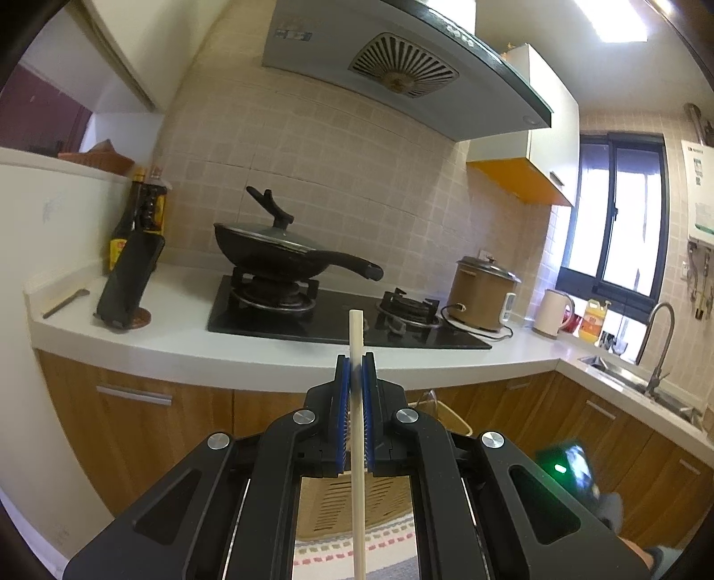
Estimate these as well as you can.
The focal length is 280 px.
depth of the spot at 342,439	74 mm
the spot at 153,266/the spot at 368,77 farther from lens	the spot at 368,77
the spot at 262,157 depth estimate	795 mm
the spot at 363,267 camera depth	420 mm
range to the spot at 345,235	992 mm
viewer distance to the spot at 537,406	843 mm
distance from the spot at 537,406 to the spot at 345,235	1010 mm
